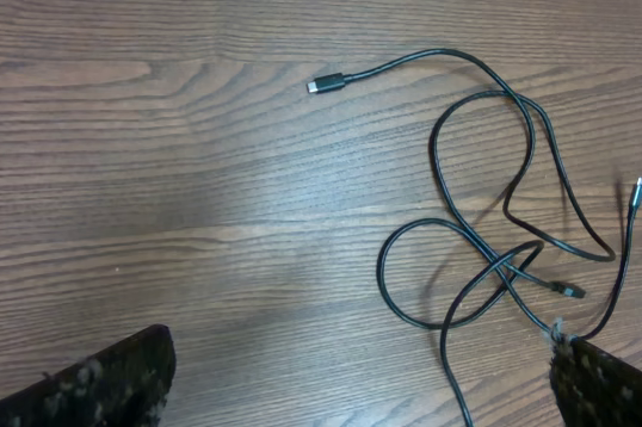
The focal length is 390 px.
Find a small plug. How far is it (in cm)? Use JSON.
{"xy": [328, 82], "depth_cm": 30.9}
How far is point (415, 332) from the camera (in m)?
0.33
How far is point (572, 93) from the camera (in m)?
0.38
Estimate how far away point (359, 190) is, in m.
0.32
